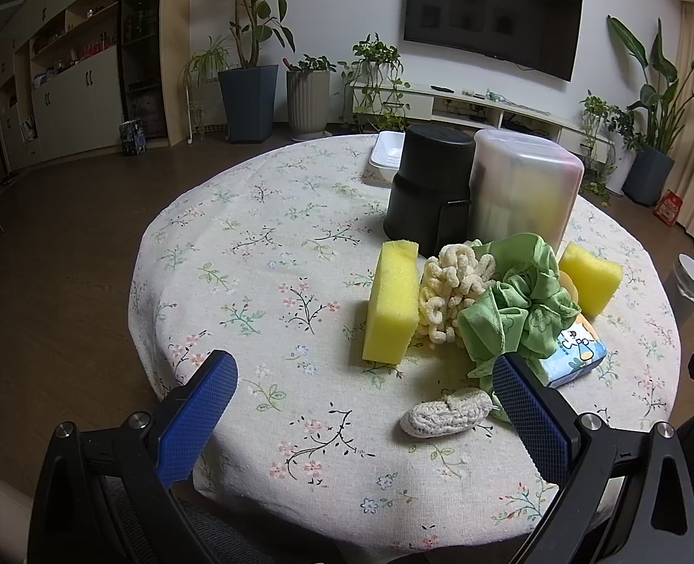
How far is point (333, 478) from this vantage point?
0.477 ft

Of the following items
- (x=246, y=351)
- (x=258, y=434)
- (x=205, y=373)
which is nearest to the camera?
(x=205, y=373)

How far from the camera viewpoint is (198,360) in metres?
0.20

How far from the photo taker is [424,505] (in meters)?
0.13

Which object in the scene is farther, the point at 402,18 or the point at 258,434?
the point at 402,18

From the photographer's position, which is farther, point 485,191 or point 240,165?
point 240,165

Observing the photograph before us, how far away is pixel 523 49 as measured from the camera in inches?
58.61

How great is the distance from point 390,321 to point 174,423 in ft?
0.42

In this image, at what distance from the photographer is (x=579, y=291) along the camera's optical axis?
0.23 m

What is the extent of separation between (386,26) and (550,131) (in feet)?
4.62

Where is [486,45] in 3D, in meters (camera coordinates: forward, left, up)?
(1.542, -0.957, 1.651)

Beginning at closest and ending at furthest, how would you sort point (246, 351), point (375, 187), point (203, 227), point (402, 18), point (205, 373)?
point (205, 373), point (246, 351), point (203, 227), point (375, 187), point (402, 18)

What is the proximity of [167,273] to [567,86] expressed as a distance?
9.007 feet

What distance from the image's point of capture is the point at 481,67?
1.69 meters

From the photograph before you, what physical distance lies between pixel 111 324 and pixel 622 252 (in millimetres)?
1269

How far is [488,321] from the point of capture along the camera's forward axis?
0.15 meters

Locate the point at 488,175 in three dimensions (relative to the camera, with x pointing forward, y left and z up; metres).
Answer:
(0.252, -0.129, 0.097)

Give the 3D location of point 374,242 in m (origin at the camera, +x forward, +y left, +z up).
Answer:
(0.312, -0.028, 0.040)

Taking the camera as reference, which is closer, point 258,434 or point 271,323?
point 258,434

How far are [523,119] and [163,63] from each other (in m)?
2.72

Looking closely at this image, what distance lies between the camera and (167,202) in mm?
1335

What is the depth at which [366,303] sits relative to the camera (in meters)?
0.25

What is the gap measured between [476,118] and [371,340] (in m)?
2.27
